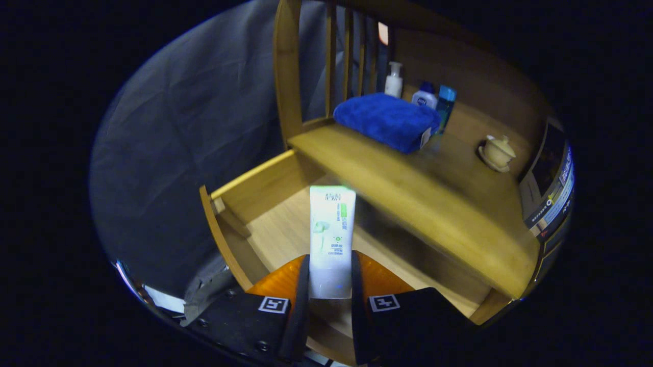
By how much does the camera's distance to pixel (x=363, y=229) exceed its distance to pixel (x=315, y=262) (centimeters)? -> 23.7
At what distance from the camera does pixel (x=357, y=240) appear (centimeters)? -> 34.3
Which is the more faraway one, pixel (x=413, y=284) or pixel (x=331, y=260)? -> pixel (x=413, y=284)
